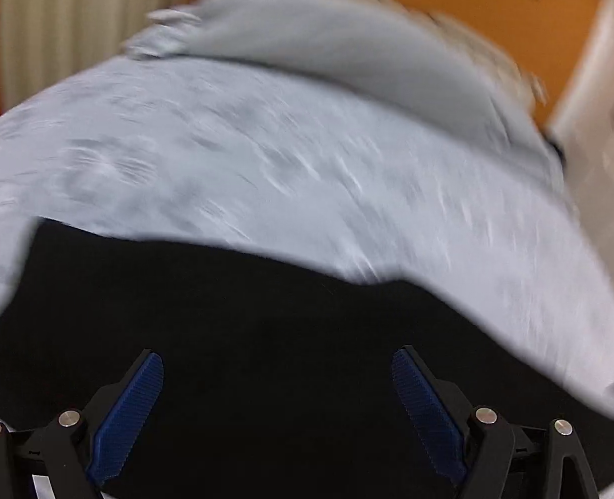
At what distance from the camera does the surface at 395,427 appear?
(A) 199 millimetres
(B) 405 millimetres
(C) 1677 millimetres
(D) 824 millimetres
A
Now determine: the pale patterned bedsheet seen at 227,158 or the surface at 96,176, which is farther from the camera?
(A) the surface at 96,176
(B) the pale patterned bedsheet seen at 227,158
B
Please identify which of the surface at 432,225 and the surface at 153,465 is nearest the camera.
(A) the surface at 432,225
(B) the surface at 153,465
B
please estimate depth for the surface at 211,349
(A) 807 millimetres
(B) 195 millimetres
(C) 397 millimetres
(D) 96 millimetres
B
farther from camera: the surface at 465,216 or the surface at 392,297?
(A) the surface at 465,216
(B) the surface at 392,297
A
